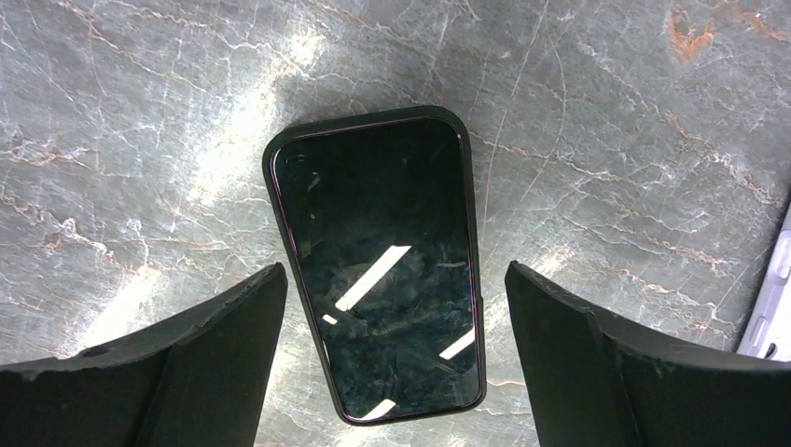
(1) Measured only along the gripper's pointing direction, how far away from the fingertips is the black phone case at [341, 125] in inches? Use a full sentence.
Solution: Measured along the approach axis, the fingertips are short of the black phone case by 1.4 inches.
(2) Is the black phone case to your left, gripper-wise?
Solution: yes
